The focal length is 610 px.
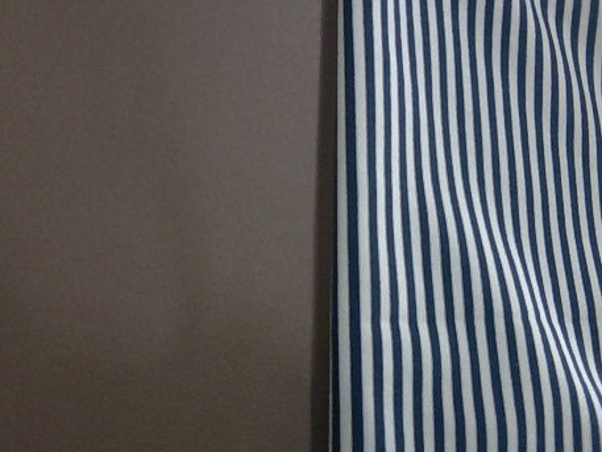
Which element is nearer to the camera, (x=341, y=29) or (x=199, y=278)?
(x=199, y=278)

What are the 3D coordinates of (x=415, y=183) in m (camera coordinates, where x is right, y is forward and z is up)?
(0.036, 0.189, 0.013)

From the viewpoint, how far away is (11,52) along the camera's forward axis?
0.532ft

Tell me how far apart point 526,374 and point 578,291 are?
39 millimetres

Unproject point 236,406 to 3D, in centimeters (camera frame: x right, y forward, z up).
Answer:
(-1.7, 16.5, -4.8)

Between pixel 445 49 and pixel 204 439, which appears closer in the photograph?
pixel 204 439

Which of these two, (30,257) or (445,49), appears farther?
(445,49)

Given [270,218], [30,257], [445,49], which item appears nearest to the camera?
[30,257]

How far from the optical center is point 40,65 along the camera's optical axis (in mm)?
164

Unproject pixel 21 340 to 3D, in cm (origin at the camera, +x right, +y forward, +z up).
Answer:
(-6.7, 15.2, -2.8)

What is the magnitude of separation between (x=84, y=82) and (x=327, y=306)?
0.295 ft

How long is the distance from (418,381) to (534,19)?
13.5cm

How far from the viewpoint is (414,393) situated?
0.576 feet

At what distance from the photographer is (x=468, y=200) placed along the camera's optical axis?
0.194 m

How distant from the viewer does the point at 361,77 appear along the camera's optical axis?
189 mm

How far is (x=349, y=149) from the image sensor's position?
0.184 metres

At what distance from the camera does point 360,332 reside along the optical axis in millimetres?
175

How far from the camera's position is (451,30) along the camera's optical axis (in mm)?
205

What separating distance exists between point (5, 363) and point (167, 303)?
0.040 meters

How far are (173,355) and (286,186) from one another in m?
0.056

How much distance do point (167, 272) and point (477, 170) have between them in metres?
0.104

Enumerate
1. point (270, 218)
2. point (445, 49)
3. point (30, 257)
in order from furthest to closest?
point (445, 49) > point (270, 218) > point (30, 257)

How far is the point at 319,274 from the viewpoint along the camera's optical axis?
17.8 cm
